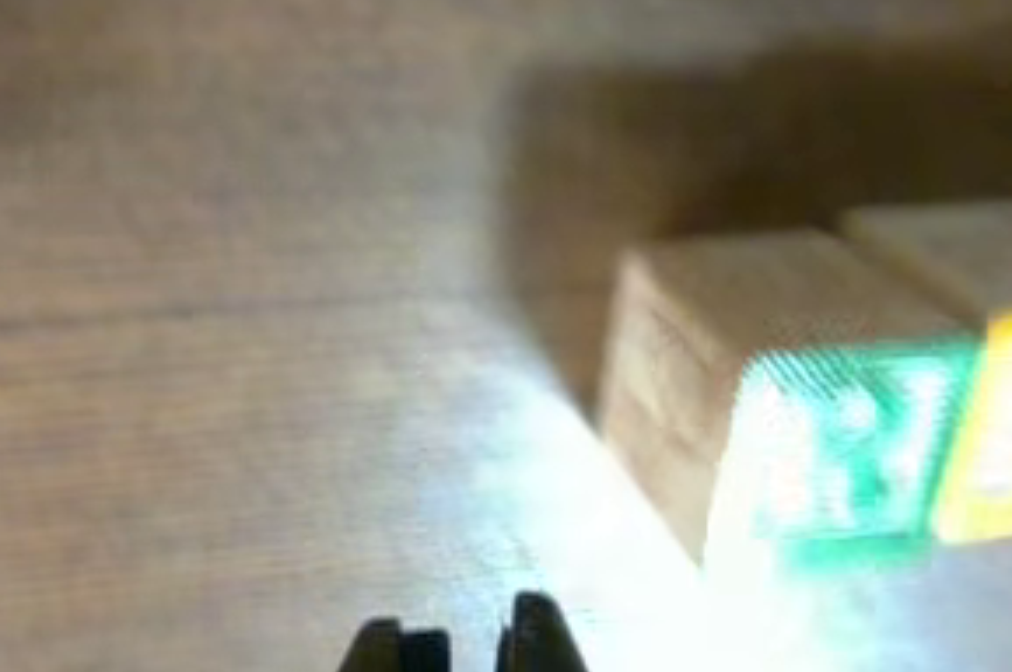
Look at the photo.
left or right: which way must the ladybug-marked cube at column 789, row 372 shift to be centred horizontally in the frame?
=> Left
In terms of width, is the ladybug-marked cube at column 789, row 372 smaller than 2.3 inches? True or false?
=> True
